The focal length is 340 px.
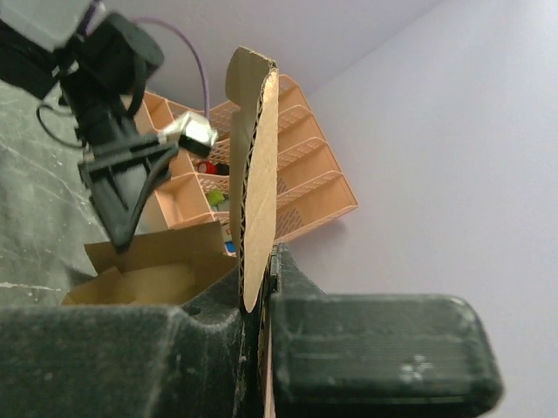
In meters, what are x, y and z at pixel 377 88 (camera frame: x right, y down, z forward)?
(0.230, -0.295, 0.851)

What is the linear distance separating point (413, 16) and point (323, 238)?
0.591 meters

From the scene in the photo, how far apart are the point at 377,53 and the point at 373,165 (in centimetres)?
31.3

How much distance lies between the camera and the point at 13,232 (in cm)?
40.4

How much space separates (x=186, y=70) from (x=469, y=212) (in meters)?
0.693

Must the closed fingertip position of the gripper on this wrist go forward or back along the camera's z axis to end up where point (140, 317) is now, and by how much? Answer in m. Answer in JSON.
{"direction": "back", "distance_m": 0.117}

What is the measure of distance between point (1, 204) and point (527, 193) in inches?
31.40

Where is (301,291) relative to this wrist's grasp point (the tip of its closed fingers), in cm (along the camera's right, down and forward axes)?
(0.7, 0.5, -6.1)

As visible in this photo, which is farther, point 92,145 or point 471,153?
point 471,153

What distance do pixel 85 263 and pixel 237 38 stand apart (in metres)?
0.577

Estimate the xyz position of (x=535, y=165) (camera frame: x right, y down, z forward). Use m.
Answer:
(0.450, -0.075, 0.610)

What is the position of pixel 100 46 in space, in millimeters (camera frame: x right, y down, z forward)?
(-187, -162, 343)

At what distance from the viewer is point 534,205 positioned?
0.594m

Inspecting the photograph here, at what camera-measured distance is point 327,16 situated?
78.3 centimetres

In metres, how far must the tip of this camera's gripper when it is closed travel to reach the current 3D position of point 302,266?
0.693

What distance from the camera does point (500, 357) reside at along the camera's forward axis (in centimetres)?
55.7

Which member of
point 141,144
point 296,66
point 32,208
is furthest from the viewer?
point 296,66

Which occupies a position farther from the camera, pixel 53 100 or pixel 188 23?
pixel 188 23

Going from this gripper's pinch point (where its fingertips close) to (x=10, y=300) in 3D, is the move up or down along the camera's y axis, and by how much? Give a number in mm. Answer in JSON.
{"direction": "down", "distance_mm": 85}

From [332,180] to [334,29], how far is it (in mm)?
369

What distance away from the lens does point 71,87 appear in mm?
376

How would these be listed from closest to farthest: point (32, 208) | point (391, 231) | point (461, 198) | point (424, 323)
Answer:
1. point (424, 323)
2. point (32, 208)
3. point (461, 198)
4. point (391, 231)

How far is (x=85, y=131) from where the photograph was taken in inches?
14.92

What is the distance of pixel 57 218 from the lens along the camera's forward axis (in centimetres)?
45.7

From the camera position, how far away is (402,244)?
0.707 meters

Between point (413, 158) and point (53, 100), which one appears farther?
point (413, 158)

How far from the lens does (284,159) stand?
0.765 m
